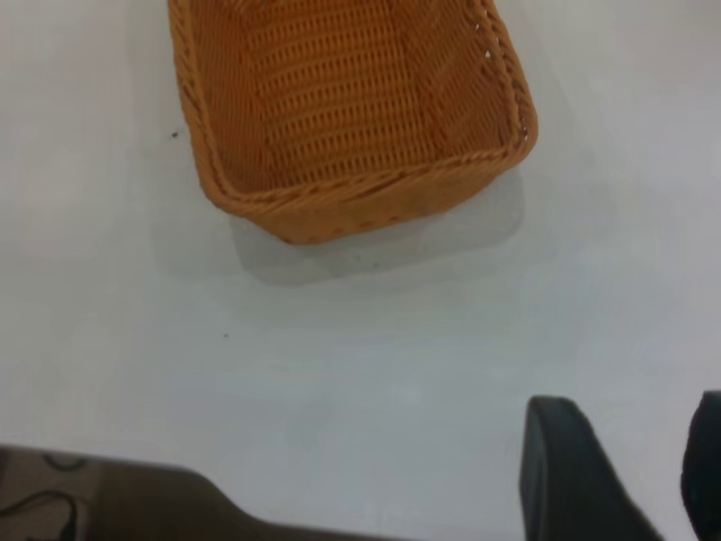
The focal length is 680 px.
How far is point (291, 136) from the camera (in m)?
0.506
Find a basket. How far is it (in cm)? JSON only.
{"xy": [344, 117], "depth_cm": 51.2}
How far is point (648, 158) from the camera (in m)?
0.492
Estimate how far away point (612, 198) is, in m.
0.480
